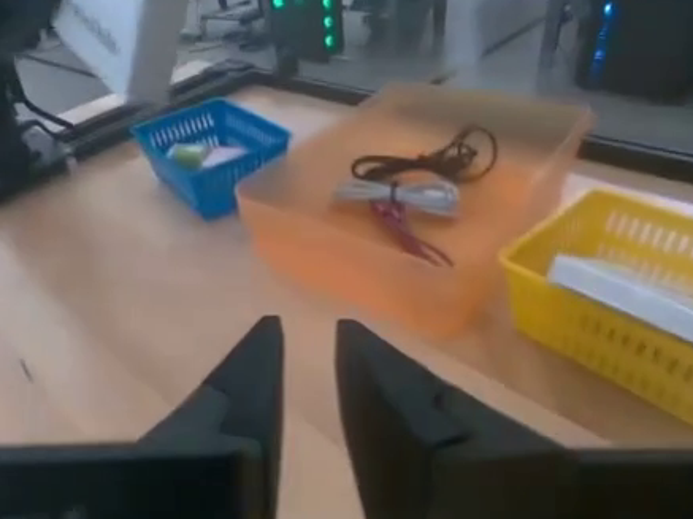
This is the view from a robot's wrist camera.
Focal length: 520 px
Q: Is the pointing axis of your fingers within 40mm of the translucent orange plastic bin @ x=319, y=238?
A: No.
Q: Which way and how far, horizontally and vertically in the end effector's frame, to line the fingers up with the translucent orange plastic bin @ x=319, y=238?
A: Right by 20mm; down by 53mm.
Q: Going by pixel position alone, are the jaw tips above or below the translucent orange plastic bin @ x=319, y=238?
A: Below.
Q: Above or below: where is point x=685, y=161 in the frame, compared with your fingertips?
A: Above.
